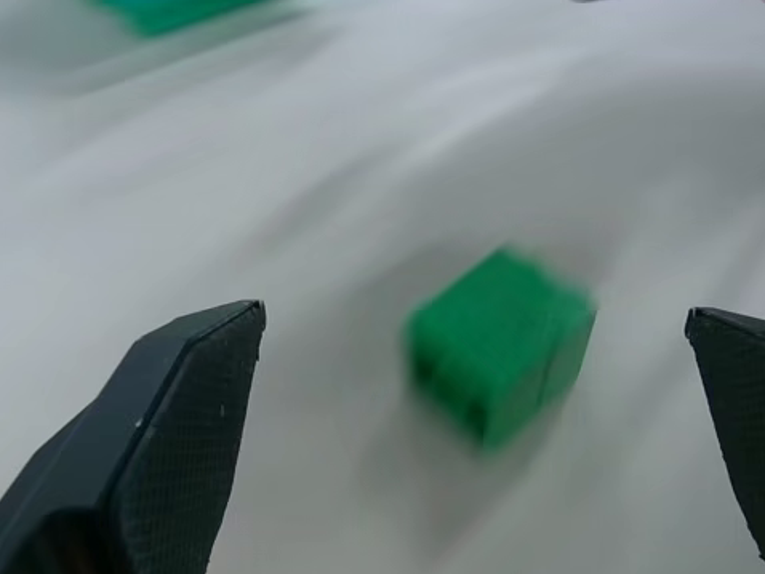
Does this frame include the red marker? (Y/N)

N

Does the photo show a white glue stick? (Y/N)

N

